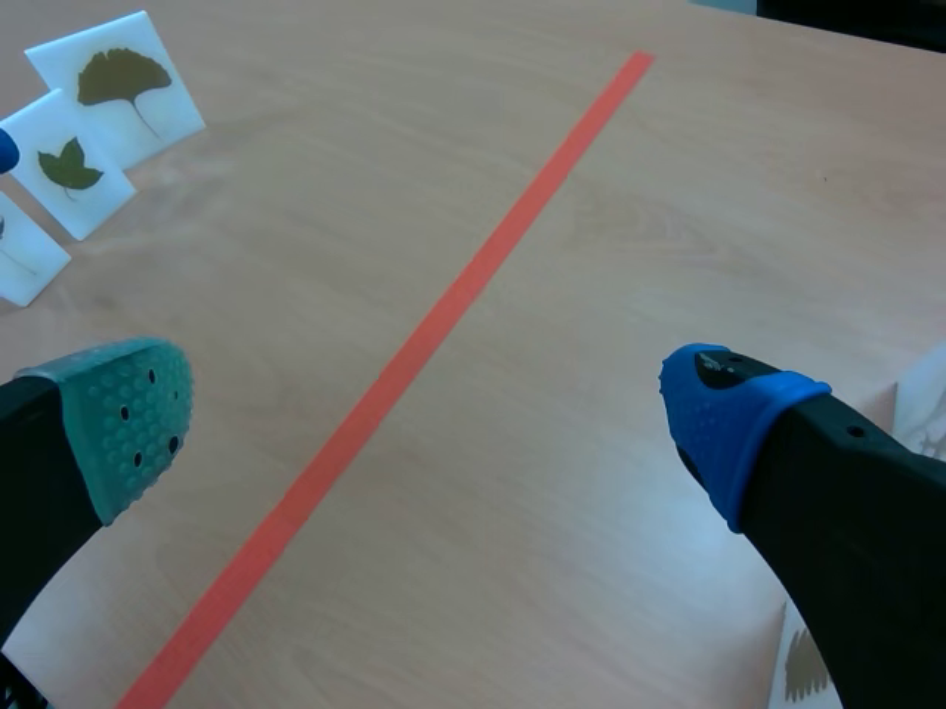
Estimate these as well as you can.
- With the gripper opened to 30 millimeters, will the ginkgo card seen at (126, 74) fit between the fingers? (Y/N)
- N
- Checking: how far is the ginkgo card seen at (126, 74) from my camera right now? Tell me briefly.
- 447 millimeters or so.
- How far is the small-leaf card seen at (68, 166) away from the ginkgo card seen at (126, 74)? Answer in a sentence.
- It comes to 86 millimeters.
